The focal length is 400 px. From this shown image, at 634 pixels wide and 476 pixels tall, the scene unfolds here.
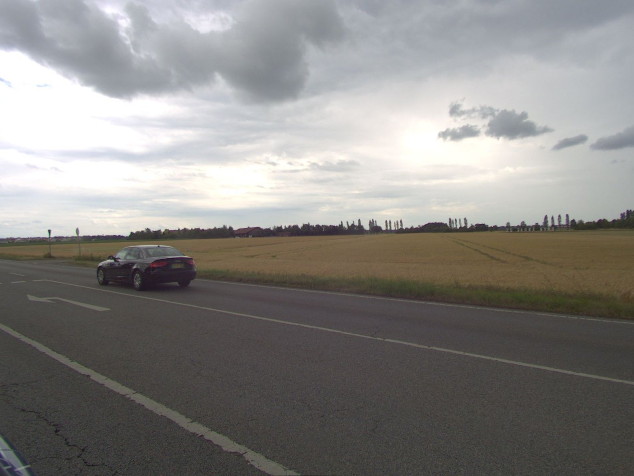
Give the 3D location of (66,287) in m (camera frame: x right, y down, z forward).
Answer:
(-9.04, 1.74, 13.97)

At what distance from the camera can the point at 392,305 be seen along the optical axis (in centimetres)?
949

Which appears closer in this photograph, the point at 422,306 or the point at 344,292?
the point at 422,306

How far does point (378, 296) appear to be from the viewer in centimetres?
1088

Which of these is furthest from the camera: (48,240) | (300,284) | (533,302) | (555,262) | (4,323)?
(48,240)

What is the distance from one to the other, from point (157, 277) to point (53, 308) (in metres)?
2.78

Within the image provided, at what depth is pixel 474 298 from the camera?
9708 mm

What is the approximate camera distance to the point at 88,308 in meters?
9.24

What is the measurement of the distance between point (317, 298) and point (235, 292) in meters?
2.94

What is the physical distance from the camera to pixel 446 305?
948 cm

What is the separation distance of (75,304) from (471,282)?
12.3 meters

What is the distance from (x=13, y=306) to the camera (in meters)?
9.58

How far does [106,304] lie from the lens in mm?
9892

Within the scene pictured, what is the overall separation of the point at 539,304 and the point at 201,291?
929 centimetres

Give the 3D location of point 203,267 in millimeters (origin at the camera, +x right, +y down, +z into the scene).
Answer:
(-3272, 813, 11246)

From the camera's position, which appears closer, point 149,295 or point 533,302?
point 533,302

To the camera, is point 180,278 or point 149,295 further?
point 149,295

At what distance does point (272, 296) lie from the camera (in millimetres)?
11073

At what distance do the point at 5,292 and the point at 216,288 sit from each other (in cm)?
704

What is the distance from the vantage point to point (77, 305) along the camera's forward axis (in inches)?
384

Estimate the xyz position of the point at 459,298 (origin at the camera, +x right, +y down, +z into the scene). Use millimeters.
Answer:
(3473, 1441, 9773)

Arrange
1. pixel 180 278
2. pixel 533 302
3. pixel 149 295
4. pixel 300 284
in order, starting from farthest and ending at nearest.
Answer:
pixel 300 284
pixel 149 295
pixel 180 278
pixel 533 302

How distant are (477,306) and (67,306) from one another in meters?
9.84
